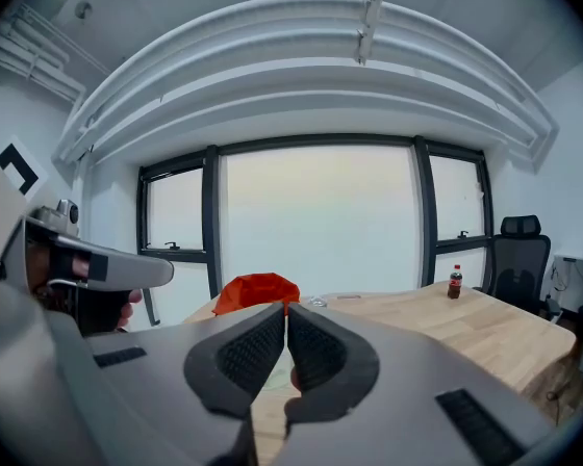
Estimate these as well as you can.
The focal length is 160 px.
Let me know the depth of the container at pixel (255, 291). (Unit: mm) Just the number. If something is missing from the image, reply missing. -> 408
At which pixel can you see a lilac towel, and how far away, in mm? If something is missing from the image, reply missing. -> missing
